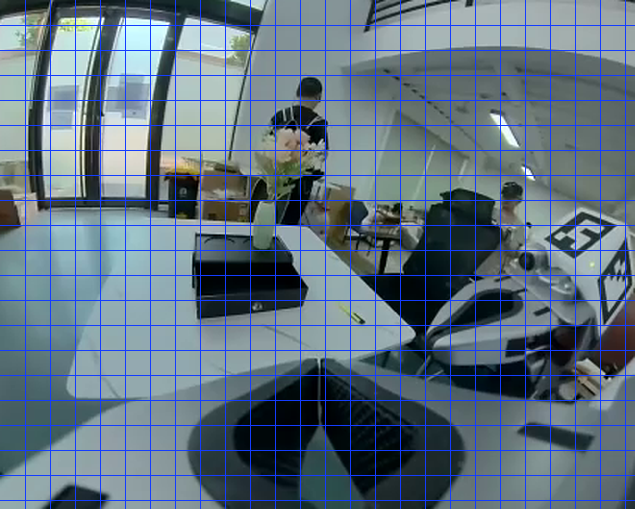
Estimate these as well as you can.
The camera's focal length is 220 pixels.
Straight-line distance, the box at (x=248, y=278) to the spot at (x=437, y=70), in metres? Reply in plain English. It comes to 3.45 metres.
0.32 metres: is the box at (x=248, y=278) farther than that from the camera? Yes
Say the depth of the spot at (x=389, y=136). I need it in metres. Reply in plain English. Its depth is about 3.52 metres.
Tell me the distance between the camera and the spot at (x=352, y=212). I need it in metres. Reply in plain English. The spot at (x=352, y=212) sits about 3.74 metres away.
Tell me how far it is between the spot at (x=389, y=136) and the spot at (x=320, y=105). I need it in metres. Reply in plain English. About 1.45 metres.
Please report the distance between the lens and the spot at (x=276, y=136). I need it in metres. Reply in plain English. About 0.51 metres from the camera.
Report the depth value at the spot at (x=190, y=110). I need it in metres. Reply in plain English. Roughly 2.27 metres from the viewpoint.
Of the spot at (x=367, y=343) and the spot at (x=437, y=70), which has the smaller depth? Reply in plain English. That would be the spot at (x=367, y=343).
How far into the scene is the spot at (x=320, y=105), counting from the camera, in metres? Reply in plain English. Estimated at 2.73 metres.
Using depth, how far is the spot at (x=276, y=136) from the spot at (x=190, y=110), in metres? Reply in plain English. Roughly 2.74 metres.
